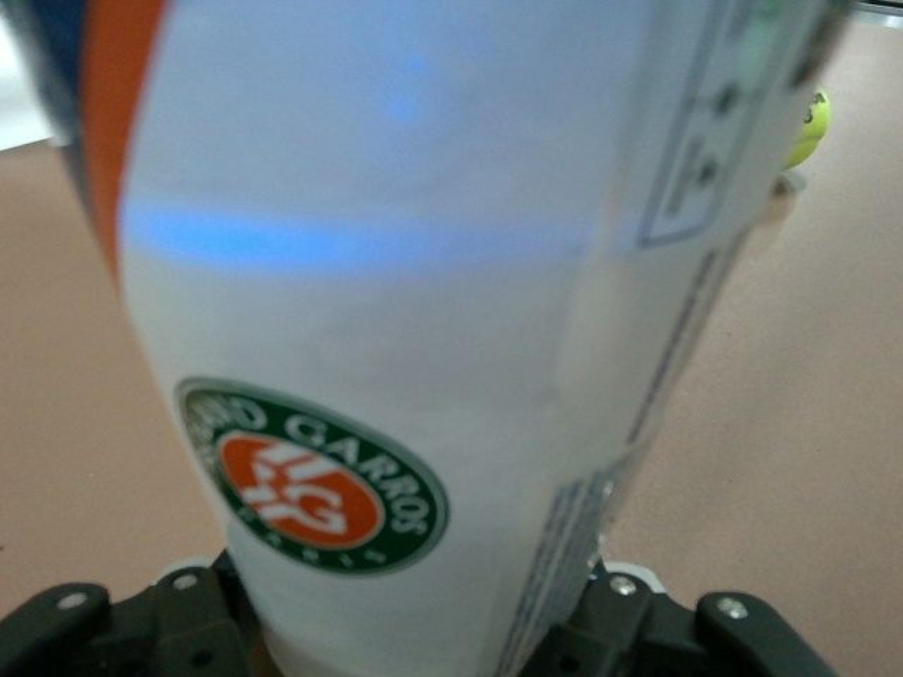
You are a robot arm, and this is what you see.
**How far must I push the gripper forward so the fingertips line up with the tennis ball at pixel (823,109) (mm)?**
217 millimetres

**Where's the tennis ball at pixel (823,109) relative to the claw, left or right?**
right

